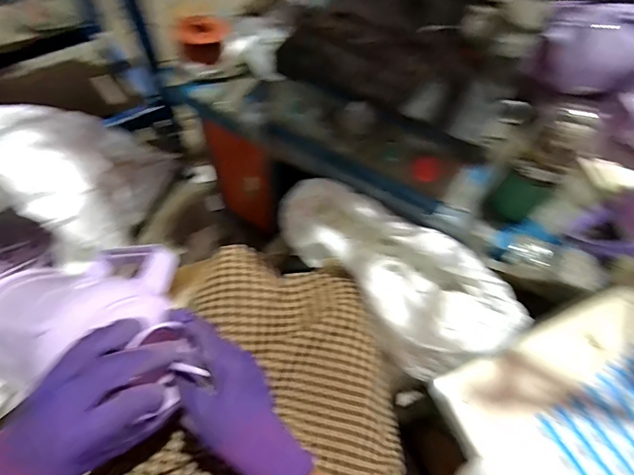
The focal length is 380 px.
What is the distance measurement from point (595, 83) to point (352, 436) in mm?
698

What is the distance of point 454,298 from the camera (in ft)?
2.11

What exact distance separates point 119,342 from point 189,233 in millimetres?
979

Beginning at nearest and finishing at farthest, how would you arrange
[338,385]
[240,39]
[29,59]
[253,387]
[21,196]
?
[253,387] → [338,385] → [21,196] → [240,39] → [29,59]

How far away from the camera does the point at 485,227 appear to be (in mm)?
619

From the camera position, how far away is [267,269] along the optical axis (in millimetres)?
533

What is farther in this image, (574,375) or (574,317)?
(574,317)

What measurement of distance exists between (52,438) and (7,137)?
0.73 metres

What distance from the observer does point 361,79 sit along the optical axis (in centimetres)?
54.6

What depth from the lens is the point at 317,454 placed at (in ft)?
1.44

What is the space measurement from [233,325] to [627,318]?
0.55 m

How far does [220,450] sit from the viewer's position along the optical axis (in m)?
0.31

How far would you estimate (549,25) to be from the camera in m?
0.67

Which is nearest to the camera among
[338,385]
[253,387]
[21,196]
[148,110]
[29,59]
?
[253,387]

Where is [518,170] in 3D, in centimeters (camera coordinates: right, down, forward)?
(30.0, -10.0, 56.2)

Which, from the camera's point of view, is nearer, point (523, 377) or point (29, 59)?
point (523, 377)

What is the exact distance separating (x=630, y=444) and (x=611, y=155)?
465mm

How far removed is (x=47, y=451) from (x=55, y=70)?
1517 mm

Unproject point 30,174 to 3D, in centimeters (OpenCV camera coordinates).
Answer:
(-51.7, -11.3, 68.0)

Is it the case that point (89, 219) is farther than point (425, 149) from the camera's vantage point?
Yes

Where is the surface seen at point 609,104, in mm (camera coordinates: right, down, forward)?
(499, -226, 643)

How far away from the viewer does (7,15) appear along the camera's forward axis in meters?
1.27

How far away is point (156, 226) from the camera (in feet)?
4.11
